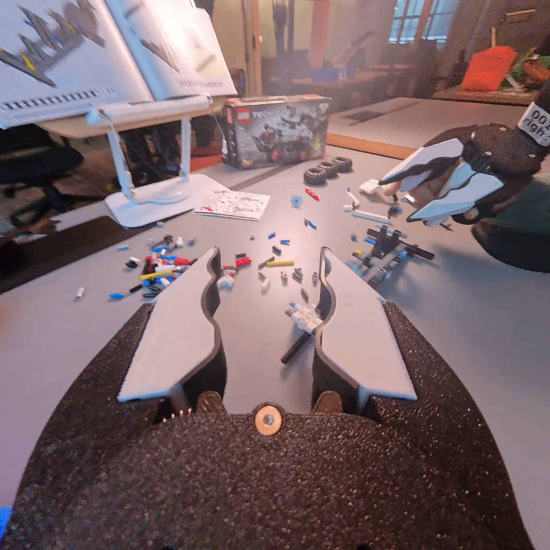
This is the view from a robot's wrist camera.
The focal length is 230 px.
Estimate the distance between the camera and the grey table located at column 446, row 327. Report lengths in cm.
25.7 centimeters.
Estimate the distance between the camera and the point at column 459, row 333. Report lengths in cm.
25.1 centimeters.
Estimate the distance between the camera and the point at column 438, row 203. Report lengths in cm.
23.6 centimeters.
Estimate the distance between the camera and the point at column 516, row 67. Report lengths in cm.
240.6 centimeters.
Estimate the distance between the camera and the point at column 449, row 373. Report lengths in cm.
6.7 centimeters.
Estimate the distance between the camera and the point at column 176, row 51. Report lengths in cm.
37.2 centimeters.
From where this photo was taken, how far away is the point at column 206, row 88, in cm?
41.9 centimeters.
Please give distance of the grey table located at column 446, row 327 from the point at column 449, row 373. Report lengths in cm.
23.8 centimeters.
